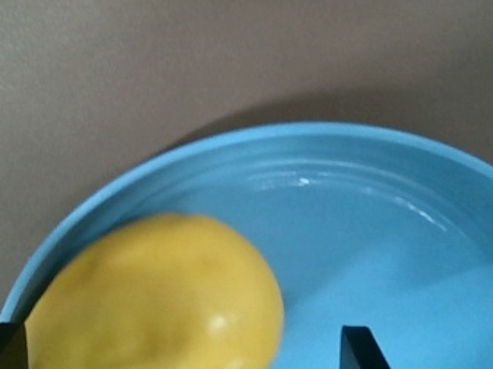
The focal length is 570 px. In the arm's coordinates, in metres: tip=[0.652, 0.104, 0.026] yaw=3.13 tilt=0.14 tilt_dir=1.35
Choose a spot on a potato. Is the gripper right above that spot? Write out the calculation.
Potato: pixel (151, 344)
Spot straight below the gripper: (188, 341)
Offset right in the image: about -0.008 m
Offset up in the image: about 0.013 m
Image right, in the arm's axes = (cos(yaw), sin(yaw)) = (cos(3.13), sin(3.13)) = (-1.000, 0.012)
Image up, in the arm's axes = (-sin(yaw), cos(yaw)) = (-0.012, -1.000)
Move = offset right * image right + offset up * image up = -0.008 * (-1.000, 0.012) + 0.013 * (-0.012, -1.000) = (0.008, -0.013) m
New position = tip + move = (0.652, 0.104) + (0.008, -0.013) = (0.660, 0.091) m
Distance to move = sqrt(0.008^2 + (-0.013)^2) = 0.015 m
Lined up (within 0.02 m)? 0.015 < 0.02, so yes
